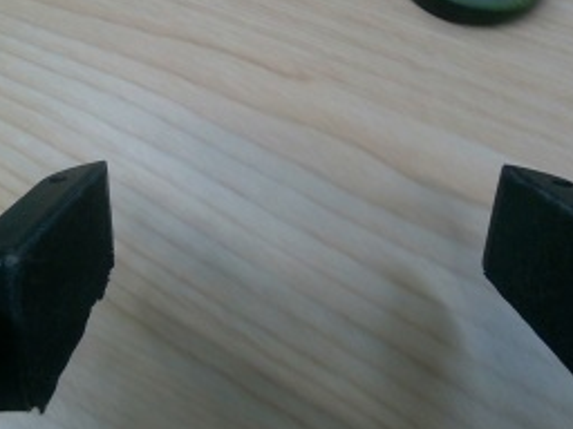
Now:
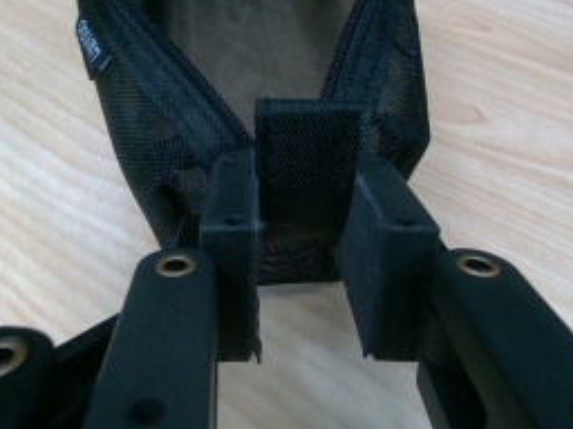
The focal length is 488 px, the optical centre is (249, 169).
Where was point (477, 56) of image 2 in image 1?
out of view
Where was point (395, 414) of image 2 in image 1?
[164, 112]
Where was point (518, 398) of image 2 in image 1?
on the gripper
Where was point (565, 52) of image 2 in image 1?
out of view
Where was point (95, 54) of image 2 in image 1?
out of view
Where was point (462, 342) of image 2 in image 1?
on the gripper
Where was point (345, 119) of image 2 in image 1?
out of view
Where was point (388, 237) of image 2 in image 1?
on the gripper
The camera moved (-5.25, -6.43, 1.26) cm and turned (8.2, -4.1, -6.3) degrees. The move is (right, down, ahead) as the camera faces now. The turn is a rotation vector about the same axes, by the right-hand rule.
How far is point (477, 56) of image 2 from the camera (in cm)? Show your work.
Same point in image 1: out of view, so can't triangulate
Depth: about 22.5 cm
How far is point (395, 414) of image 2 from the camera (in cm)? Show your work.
Same point in image 1: (164, 112)
Lens distortion: small
Corrected for the turn = (164, 112) rotated by (-8.2, 4.1, 6.3) degrees = (203, 175)
Shift in y = 175 - 414 = -239 px
Pixels from centre = 175 - 169 = 6 px
Depth = (focal length * move down - pixels from centre * move ahead) / shift = (488 * (-6.43) - 6 * 1.26) / (-239) = (-3137.84 - 7.56) / (-239) = -3145.4 / (-239) = 13.2 cm
